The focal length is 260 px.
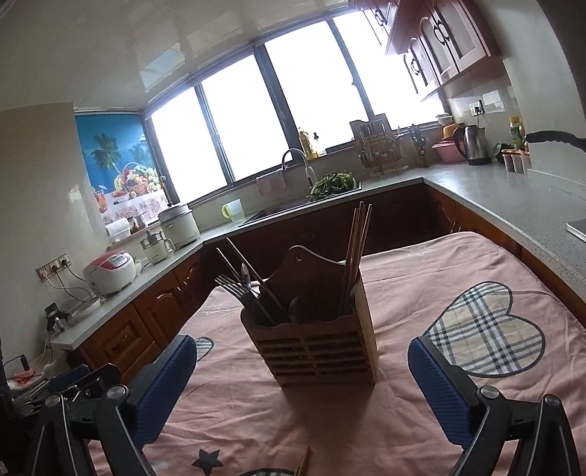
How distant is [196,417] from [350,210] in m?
1.26

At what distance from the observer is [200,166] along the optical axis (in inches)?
93.63

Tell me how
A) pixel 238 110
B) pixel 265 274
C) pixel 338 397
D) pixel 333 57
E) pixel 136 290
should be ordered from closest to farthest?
1. pixel 338 397
2. pixel 136 290
3. pixel 265 274
4. pixel 333 57
5. pixel 238 110

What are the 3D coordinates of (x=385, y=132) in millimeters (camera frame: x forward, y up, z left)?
(1574, 712, -600)

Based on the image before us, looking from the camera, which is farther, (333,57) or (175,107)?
(175,107)

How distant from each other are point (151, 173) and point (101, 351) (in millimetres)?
1939

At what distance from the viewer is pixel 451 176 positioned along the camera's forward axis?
106.9 cm

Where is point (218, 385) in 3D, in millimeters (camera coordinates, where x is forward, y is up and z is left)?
(377, -243, 126)

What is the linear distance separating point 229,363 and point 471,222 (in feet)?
2.62

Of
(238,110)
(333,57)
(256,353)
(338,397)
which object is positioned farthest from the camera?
(238,110)

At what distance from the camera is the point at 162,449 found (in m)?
0.26

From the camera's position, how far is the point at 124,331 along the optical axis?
983mm

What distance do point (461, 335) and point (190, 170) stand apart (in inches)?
102.10

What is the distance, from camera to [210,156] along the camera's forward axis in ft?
7.62

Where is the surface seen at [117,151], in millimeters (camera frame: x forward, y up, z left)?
(1887, 812, 1570)

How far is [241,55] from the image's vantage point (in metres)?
1.91

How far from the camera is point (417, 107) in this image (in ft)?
5.75

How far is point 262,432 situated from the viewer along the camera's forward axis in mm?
267

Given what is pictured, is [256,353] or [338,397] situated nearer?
[338,397]

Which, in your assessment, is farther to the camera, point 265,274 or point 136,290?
point 265,274

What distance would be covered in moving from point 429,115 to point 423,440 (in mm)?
2181

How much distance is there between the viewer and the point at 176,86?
6.923 feet

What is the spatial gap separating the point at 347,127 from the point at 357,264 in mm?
1936
